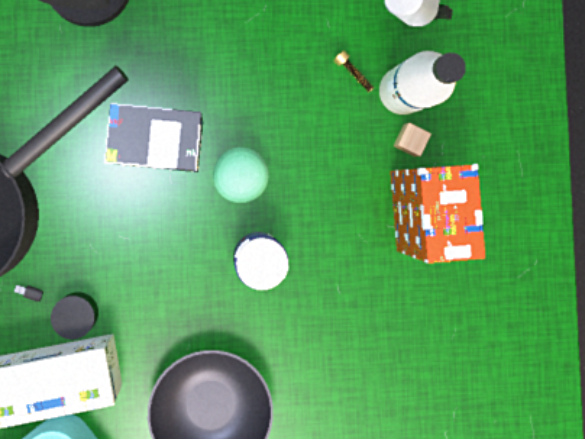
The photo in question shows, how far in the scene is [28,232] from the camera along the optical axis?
3.384 feet

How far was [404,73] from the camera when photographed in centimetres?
98.2

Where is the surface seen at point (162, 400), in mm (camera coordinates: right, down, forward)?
(-155, 214, 1096)

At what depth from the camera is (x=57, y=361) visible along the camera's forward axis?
3.295 feet

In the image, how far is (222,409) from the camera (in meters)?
1.12

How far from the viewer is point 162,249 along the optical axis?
1108mm

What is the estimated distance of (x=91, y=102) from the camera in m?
0.98

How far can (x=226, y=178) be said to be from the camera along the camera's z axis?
41.34 inches

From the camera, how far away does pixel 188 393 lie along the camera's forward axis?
1114mm

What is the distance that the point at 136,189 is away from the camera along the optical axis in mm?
1102
